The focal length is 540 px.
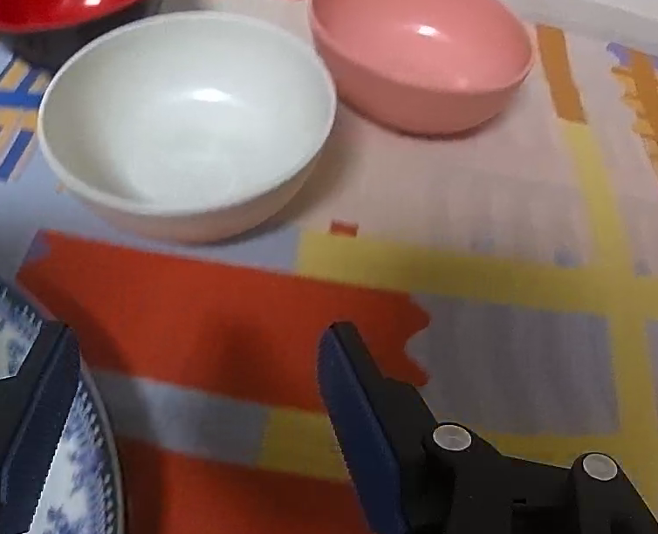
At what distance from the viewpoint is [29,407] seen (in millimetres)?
76

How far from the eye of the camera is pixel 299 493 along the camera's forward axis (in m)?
0.184

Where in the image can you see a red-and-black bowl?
(73, 7)

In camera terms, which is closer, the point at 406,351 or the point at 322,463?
the point at 322,463

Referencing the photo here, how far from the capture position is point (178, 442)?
0.616 feet

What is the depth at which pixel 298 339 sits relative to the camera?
0.715ft

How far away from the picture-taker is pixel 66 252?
224mm

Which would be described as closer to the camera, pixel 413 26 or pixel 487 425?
pixel 487 425

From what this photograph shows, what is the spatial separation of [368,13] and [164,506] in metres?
0.286

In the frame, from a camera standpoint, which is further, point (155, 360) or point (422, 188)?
point (422, 188)

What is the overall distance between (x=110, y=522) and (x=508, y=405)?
157 millimetres

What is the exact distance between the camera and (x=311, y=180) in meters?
0.266

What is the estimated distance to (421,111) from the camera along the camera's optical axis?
0.829 ft

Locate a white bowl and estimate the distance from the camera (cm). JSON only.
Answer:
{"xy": [187, 125], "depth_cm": 26.3}

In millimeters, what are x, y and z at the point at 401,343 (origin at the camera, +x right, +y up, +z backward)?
(31, -32, -224)

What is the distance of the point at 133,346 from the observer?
20.6cm

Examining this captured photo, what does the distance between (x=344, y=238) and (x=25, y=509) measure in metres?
0.195

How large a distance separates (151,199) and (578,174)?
0.240 meters

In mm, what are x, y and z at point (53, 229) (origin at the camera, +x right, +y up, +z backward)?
(-129, 15, -230)

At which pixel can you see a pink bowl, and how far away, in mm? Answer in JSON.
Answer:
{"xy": [422, 46], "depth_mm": 313}
